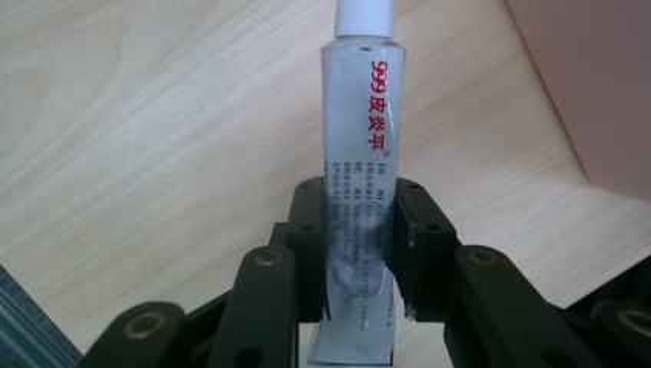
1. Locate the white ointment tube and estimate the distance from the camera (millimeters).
(358, 154), 92mm
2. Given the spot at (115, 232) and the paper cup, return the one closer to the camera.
not found
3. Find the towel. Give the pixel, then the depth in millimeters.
can't see any towel
